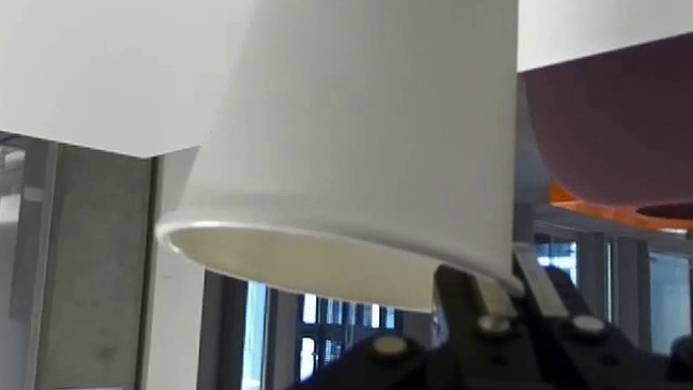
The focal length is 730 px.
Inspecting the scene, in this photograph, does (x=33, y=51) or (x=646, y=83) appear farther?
(x=646, y=83)

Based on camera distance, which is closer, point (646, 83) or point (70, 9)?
point (70, 9)

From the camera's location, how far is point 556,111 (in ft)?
1.453

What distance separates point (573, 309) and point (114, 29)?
22.3cm

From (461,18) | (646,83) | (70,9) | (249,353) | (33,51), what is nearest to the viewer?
(461,18)

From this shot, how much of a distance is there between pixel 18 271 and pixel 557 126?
340.3 cm

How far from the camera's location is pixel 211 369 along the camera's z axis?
351.9cm

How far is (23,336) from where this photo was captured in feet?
10.351

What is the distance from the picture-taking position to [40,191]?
340.2cm

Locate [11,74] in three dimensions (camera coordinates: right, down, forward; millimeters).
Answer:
(-161, -58, 355)

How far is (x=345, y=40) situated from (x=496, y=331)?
0.204 feet

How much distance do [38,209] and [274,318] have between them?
131.2 centimetres

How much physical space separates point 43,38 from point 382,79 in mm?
218

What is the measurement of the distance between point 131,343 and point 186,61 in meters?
3.301

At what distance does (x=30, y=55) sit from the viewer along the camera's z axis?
329 mm

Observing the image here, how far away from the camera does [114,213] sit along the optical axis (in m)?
3.444

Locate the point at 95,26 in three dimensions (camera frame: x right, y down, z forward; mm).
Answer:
(-98, -66, 290)

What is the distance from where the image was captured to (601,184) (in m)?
0.448

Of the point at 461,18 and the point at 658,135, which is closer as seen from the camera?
the point at 461,18

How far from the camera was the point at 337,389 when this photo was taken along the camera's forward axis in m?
0.109

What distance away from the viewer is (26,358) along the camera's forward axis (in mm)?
3122

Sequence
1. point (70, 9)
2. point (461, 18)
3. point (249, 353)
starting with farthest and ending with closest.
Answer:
point (249, 353) → point (70, 9) → point (461, 18)

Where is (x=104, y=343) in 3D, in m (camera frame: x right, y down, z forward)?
(-1.095, 0.673, 3.325)
